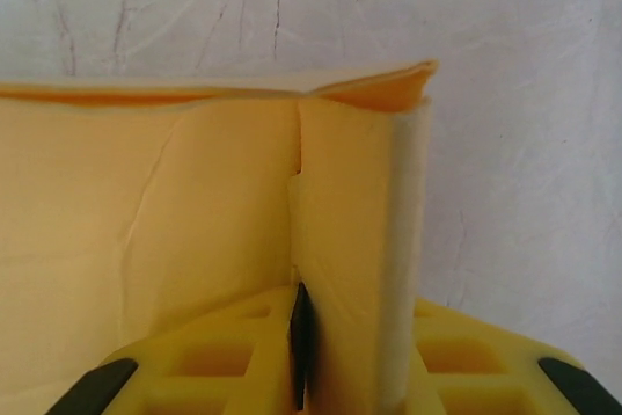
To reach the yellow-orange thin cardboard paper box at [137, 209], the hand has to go left.
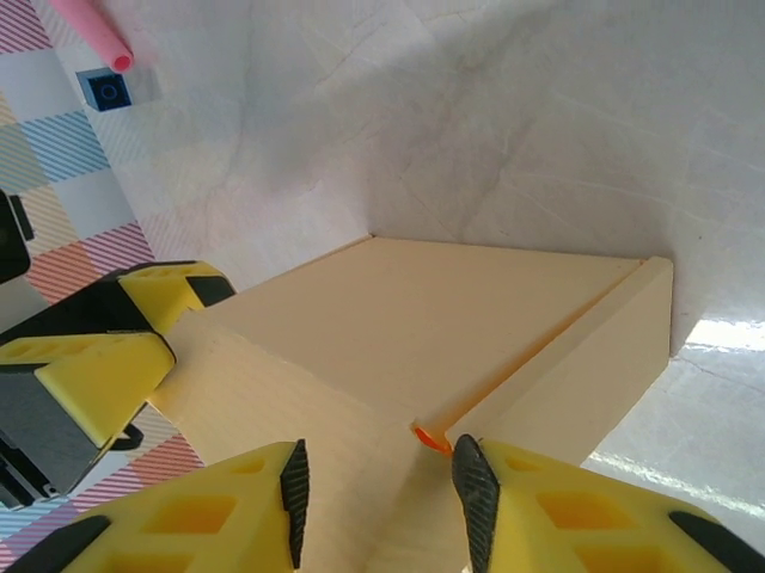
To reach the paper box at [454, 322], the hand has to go right.
